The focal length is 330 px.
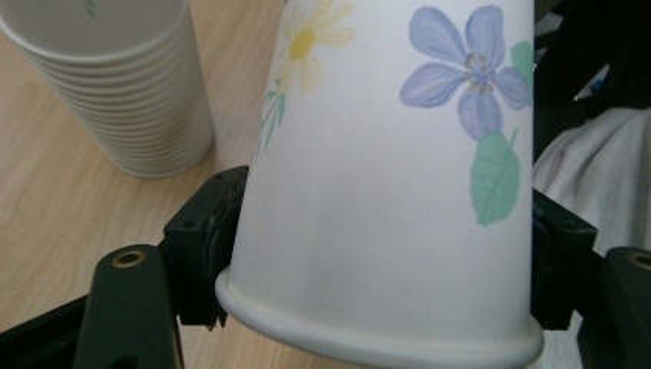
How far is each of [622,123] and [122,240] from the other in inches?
14.08

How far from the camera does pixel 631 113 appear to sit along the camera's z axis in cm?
25.3

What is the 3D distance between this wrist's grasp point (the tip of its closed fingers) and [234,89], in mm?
186

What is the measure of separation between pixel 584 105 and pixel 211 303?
0.320 metres

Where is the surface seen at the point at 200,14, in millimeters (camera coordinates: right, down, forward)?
(-110, -149, 290)

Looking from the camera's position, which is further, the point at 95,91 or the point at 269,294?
the point at 95,91

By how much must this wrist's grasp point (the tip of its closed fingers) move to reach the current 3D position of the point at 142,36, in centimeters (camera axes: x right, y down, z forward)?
(-8.4, -6.2, 2.2)

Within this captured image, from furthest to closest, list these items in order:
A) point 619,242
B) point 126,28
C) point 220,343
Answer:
point 619,242 > point 220,343 > point 126,28

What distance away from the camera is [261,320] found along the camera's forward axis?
0.062 metres

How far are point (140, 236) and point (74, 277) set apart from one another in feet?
0.127

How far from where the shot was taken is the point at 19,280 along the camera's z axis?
18.0 cm

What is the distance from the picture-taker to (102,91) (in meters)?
0.148

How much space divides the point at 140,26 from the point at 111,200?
0.121m

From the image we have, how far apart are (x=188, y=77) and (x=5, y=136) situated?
147 millimetres

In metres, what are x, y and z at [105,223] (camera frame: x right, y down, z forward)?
(-0.133, 0.023, 0.200)

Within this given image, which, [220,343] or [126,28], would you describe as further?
[220,343]

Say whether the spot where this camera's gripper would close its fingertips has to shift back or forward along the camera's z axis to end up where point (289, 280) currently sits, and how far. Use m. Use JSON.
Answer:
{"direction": "back", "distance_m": 0.049}

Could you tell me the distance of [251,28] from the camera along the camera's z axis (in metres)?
0.293

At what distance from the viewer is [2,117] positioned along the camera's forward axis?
219 millimetres

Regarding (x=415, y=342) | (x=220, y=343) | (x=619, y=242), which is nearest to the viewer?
(x=415, y=342)

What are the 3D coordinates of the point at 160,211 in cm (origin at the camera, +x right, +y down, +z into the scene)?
(-10.4, 1.7, 20.9)

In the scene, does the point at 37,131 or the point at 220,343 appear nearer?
the point at 220,343

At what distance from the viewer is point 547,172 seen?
26.1 cm

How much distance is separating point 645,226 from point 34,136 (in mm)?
401

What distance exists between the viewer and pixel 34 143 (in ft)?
0.705

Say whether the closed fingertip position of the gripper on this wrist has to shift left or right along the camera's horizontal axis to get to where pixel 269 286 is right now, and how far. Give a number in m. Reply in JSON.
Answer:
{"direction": "left", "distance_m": 0.021}

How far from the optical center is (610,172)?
233 mm
